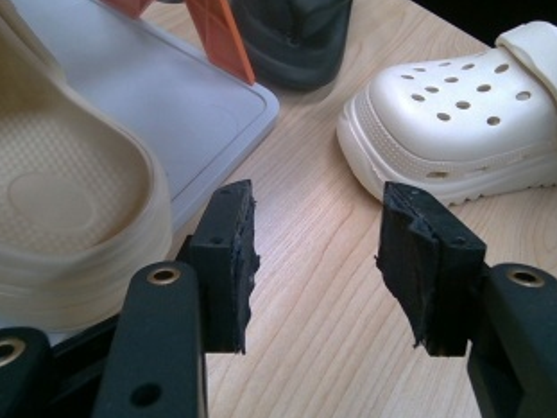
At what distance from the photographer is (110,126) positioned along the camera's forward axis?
0.164m

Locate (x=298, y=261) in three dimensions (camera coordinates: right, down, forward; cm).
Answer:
(1.1, 3.0, 22.5)

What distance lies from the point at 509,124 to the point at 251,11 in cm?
21.8

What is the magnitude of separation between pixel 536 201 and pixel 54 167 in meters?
0.334

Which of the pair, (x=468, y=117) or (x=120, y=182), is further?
(x=468, y=117)

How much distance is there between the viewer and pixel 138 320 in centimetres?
6.1

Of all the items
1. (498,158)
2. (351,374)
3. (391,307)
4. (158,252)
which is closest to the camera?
(158,252)

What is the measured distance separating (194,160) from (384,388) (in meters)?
0.163

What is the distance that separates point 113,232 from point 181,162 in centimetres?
8.4

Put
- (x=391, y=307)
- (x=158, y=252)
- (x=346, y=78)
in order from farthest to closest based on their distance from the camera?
(x=346, y=78) > (x=391, y=307) > (x=158, y=252)

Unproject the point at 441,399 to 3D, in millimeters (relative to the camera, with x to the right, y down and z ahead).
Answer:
(84, 98, 199)

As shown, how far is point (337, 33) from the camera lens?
1.109 ft

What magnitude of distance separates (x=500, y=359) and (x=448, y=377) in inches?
6.27

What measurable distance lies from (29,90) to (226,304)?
154 millimetres

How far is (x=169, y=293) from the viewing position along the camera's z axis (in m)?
0.067

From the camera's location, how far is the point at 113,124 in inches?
6.48

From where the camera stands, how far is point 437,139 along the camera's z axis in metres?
0.225

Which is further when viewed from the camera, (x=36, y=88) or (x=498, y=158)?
(x=498, y=158)

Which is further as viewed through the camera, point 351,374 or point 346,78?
point 346,78

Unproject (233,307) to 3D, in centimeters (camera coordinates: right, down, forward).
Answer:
(-0.9, 2.0, 8.0)

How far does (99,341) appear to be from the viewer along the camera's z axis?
69 millimetres

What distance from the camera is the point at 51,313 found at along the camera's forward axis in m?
0.145

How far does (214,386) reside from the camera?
0.176 metres
